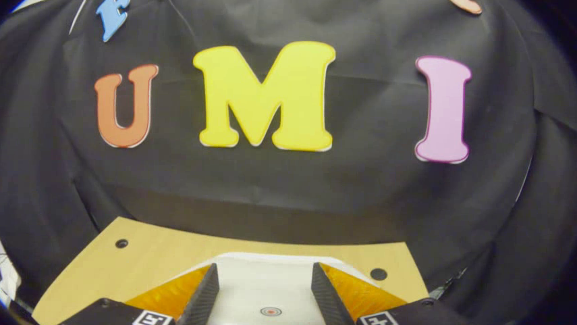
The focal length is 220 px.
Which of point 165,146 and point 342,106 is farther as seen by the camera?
point 165,146

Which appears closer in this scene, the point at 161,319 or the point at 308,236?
the point at 161,319

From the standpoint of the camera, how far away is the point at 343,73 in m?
0.47

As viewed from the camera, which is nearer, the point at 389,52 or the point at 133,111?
the point at 389,52

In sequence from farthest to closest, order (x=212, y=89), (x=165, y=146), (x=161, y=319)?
(x=165, y=146)
(x=212, y=89)
(x=161, y=319)

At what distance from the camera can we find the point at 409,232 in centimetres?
59.7

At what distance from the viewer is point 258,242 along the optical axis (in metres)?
0.68

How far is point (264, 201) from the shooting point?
60.5 cm

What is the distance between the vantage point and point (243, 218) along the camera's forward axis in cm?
63.6

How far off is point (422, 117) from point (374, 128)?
13.5 cm

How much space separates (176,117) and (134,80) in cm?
22.4

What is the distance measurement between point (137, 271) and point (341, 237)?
0.66m

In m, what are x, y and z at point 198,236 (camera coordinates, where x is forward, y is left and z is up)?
(0.683, 0.321, -0.299)

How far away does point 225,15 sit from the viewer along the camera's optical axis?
0.43 metres

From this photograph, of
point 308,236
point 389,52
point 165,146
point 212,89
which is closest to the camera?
point 389,52

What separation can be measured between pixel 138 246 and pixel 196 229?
0.24 meters

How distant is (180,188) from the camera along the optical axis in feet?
2.04

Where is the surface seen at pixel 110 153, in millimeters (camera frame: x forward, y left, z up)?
(593, 648, 47)

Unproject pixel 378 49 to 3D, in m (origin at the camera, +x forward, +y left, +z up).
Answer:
(0.427, -0.226, 0.311)

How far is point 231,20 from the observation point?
43.6 centimetres

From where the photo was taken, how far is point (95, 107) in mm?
537

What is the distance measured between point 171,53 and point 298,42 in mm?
360

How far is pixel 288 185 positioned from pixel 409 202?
36.2cm
